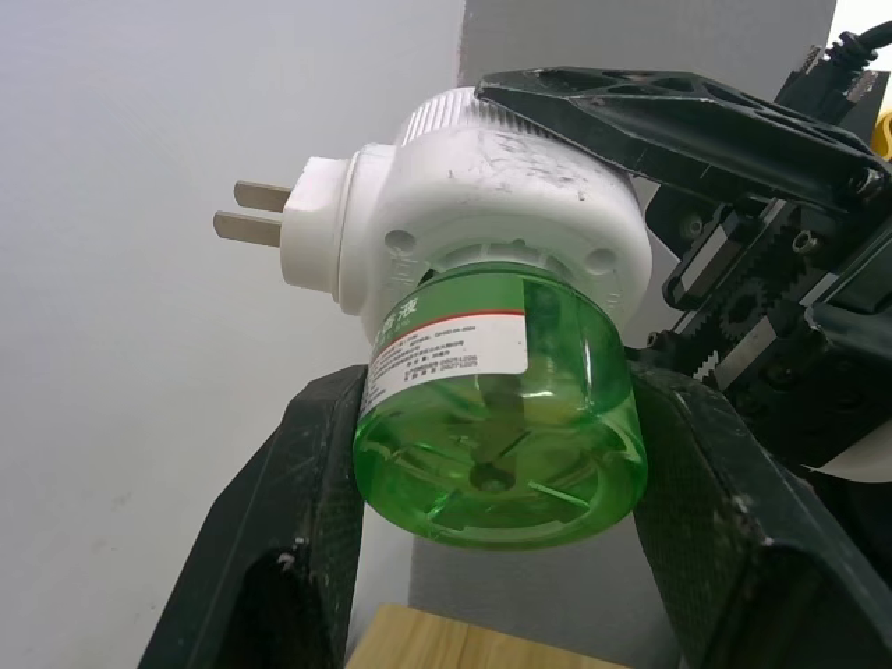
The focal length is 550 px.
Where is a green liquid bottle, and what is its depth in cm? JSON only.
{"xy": [499, 432], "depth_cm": 7.2}
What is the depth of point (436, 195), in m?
0.084
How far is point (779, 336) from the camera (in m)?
0.099
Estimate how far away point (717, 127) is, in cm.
8.9
